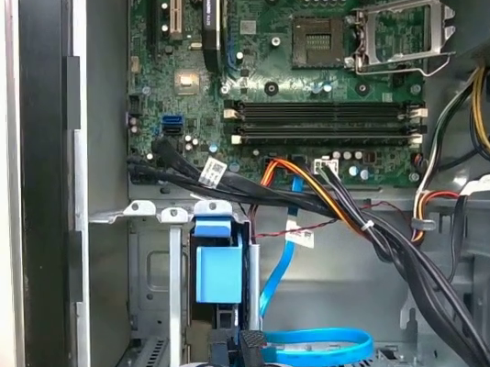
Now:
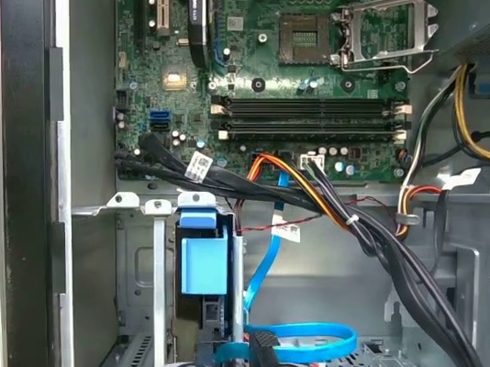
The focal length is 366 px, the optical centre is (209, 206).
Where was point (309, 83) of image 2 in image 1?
[323, 87]
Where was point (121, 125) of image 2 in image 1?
[134, 129]
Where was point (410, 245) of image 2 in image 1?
[426, 251]
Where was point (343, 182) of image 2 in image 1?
[357, 186]
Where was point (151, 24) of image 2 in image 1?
[164, 28]
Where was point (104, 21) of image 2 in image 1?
[117, 26]
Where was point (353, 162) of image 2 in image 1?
[368, 167]
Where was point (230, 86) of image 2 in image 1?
[243, 90]
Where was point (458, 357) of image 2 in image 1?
[477, 366]
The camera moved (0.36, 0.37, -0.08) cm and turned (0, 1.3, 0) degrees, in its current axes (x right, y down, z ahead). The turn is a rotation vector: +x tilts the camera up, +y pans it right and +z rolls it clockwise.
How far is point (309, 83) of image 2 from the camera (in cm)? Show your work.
In image 1: (323, 87)
Lens distortion: small
Without the rotation = (323, 87) rotated by (0, -1.3, 0) degrees = (314, 88)
Disparity in x = 314 - 309 = 5 px, too small to triangulate
Depth: about 30.1 cm
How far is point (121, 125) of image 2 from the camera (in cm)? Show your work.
In image 1: (134, 129)
Lens distortion: small
Without the rotation = (134, 129) rotated by (0, -1.3, 0) degrees = (125, 129)
Disparity in x = 125 - 121 = 4 px, too small to triangulate
Depth: about 29.8 cm
